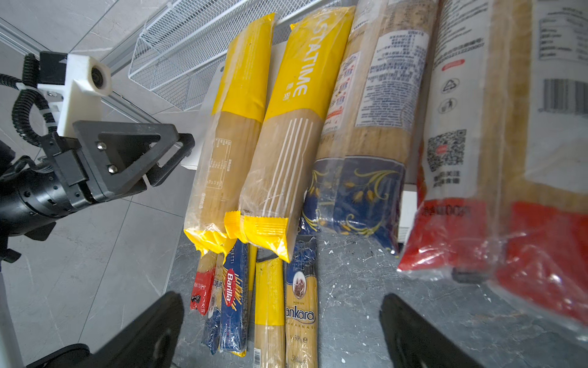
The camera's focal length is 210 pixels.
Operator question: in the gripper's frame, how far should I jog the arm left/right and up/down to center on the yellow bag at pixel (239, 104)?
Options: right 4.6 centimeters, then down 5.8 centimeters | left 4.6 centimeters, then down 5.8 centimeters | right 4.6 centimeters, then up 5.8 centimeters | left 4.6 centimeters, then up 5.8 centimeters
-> left 4.6 centimeters, then up 5.8 centimeters
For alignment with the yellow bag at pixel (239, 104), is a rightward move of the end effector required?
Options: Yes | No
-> No
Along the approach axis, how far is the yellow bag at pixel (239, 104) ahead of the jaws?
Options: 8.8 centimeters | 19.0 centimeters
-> 19.0 centimeters
